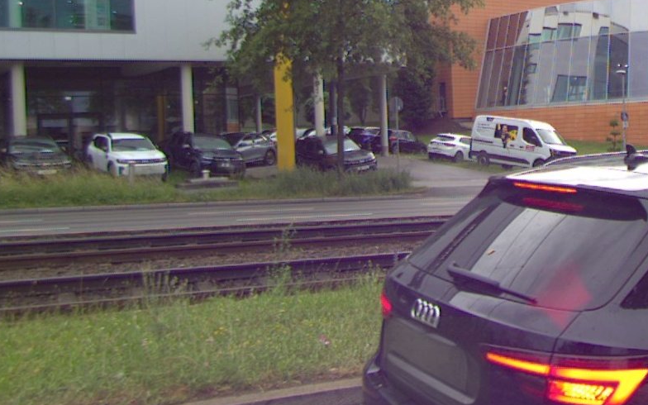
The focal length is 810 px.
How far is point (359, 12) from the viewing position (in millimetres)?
23301

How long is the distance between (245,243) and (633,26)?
4850cm

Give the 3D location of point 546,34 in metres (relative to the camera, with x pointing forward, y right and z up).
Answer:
(57.19, 16.16, 11.75)

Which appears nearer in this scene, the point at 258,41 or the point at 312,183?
the point at 258,41

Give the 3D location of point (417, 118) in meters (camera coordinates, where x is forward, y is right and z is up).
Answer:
(63.61, 7.37, 6.29)

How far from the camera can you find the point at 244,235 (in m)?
13.2

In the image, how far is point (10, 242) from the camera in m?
12.2

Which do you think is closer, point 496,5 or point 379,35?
point 379,35

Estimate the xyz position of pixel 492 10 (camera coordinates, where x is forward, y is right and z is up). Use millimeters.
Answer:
(64249, 13503, 15003)

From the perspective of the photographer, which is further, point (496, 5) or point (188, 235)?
point (496, 5)

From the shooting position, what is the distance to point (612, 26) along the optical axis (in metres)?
53.2

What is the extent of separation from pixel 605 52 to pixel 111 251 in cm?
7059

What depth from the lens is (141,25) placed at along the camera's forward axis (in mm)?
34045

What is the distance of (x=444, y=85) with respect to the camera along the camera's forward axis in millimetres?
63575

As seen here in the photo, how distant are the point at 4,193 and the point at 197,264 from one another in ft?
49.0

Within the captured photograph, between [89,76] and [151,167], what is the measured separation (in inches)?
1137

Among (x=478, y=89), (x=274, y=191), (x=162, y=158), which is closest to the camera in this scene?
(x=274, y=191)

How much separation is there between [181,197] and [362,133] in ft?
86.2

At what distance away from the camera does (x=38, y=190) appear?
23.2 meters

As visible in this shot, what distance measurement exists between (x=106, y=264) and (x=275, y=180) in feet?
50.6

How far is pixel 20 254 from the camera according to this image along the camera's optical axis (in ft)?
35.6

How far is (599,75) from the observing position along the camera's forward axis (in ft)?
242

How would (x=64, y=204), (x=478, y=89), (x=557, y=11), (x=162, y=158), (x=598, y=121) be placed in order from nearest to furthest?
(x=64, y=204) → (x=162, y=158) → (x=598, y=121) → (x=557, y=11) → (x=478, y=89)
